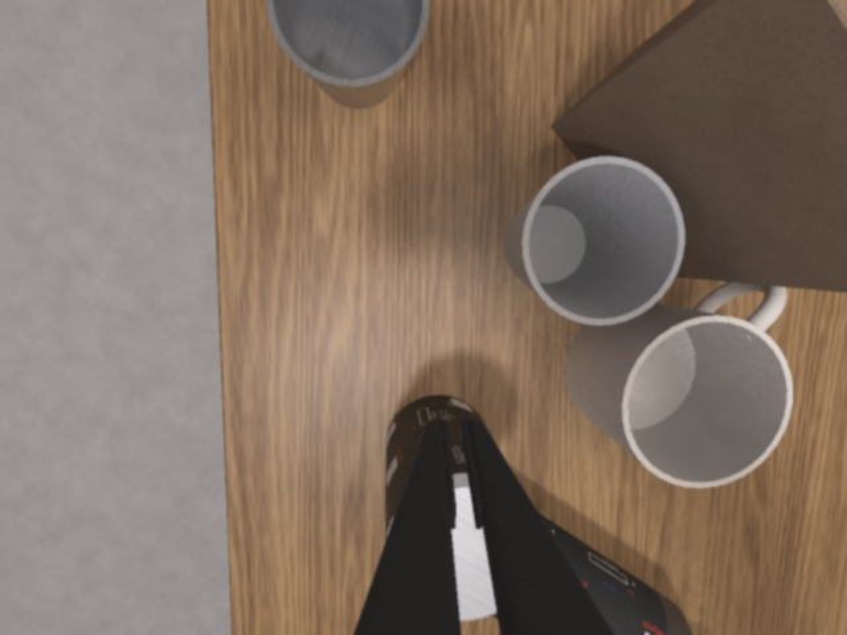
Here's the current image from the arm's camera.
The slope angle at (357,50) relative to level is 0°.
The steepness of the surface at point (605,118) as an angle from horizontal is 90°.
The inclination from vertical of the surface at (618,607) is 52°.
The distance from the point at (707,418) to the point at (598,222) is 5.3 inches.
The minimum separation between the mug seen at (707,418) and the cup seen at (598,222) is 0.7 inches.
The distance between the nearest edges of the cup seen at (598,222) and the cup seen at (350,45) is 3.2 inches.
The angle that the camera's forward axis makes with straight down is 9°.
